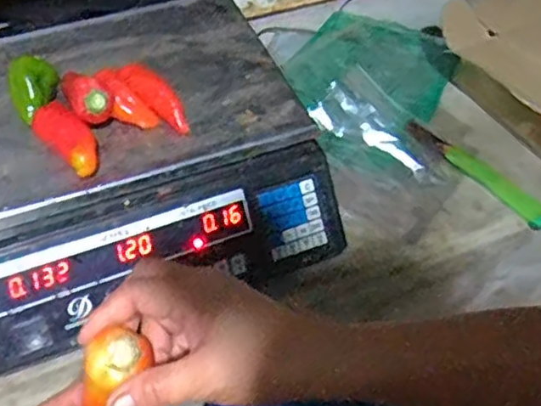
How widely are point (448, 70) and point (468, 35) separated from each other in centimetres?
5.8

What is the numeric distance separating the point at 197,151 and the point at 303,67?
221 millimetres

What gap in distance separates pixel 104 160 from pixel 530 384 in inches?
14.73

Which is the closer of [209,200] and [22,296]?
[22,296]

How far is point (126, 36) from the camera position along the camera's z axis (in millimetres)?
663

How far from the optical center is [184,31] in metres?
0.678

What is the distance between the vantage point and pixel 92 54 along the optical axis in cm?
66.5

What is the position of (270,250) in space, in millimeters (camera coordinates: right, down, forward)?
(0, 45, 601)

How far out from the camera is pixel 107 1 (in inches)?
32.29

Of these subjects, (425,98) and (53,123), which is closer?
(53,123)

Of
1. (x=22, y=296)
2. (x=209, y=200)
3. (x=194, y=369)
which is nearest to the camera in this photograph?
(x=194, y=369)

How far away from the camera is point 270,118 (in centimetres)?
59.0

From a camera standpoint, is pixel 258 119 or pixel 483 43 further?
pixel 483 43

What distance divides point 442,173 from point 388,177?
0.064 meters

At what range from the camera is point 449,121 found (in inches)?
31.25

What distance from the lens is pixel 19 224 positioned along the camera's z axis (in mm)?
513

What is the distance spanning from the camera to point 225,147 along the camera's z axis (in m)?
0.573

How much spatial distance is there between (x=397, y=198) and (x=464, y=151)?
0.114 metres

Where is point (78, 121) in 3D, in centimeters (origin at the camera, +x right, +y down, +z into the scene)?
(-16.1, -6.8, 52.8)

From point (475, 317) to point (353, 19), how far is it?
0.581m

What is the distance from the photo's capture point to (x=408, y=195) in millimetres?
710

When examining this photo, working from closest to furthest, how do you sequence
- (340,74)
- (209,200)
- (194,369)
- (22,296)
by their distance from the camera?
(194,369) → (22,296) → (209,200) → (340,74)

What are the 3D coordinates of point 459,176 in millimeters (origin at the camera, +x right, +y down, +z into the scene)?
(210, -30, 729)
